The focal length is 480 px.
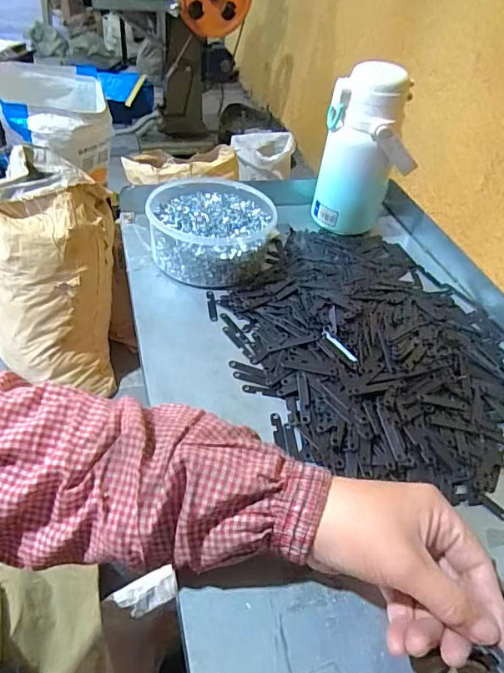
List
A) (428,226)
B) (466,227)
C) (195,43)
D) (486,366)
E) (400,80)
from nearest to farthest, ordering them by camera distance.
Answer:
(486,366) < (400,80) < (428,226) < (466,227) < (195,43)

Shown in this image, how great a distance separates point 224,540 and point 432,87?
1.92 meters

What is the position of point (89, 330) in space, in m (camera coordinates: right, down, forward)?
(-0.456, -0.017, 1.313)

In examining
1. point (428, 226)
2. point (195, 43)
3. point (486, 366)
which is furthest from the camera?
point (195, 43)

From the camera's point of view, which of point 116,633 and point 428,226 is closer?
point 116,633

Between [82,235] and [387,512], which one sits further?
[82,235]

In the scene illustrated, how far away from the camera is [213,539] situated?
0.910 ft

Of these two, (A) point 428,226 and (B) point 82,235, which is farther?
(B) point 82,235

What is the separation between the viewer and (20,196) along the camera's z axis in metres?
1.11

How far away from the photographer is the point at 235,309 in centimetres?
52.3

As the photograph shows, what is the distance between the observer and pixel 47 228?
113.6 cm

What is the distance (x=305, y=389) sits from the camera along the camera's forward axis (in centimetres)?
43.6

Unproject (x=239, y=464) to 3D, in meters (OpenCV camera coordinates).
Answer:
(-0.007, 0.075, 0.277)

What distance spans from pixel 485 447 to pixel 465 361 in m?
0.10

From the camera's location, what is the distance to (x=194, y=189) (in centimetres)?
61.0

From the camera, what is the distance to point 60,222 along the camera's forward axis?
44.99 inches

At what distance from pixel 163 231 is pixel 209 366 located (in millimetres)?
165

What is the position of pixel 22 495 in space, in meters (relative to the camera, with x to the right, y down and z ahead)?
(-0.134, 0.093, 0.270)

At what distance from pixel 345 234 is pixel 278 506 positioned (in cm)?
48.1

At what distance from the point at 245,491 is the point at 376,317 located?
0.954 ft

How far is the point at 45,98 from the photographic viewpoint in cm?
159.1

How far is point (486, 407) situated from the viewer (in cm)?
45.0

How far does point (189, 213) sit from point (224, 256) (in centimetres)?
8.2
